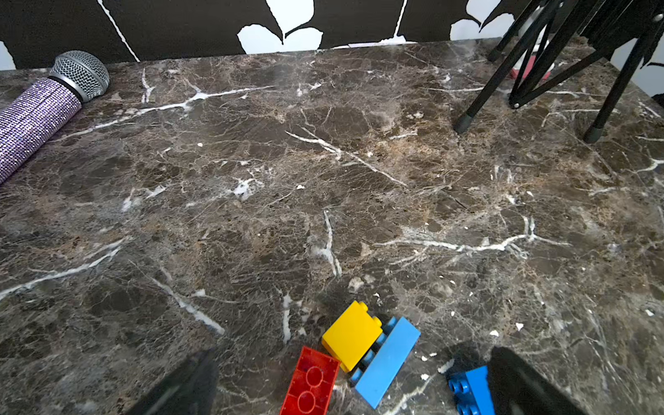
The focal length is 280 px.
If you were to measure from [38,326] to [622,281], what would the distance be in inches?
22.16

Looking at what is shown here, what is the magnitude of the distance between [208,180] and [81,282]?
0.139 metres

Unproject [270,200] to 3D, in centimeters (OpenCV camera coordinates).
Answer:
(-6.8, -0.7, 31.8)

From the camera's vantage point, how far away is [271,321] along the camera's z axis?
0.256 metres

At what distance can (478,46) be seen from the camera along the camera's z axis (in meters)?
0.511

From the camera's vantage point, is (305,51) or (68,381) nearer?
(68,381)

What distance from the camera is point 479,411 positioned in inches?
7.94

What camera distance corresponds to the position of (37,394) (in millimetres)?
224

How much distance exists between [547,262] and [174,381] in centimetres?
35.7

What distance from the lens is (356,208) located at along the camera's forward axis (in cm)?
31.9

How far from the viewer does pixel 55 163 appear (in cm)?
32.7

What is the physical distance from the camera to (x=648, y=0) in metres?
0.493

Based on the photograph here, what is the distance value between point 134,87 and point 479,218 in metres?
0.479

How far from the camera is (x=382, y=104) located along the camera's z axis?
0.412 meters

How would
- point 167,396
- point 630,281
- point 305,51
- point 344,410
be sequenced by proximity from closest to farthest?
point 167,396 → point 344,410 → point 630,281 → point 305,51

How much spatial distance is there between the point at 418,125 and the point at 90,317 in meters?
0.409

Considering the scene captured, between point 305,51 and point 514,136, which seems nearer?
point 514,136

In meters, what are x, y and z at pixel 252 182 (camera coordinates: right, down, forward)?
(-0.091, -0.028, 0.330)

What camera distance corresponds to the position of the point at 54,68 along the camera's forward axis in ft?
1.109

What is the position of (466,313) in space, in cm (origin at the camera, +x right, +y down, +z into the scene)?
(13.1, 9.6, 26.7)

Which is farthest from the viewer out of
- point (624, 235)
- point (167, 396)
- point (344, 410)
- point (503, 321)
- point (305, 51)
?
point (305, 51)

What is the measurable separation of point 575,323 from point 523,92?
0.986 feet

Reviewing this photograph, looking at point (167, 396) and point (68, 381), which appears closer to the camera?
point (167, 396)
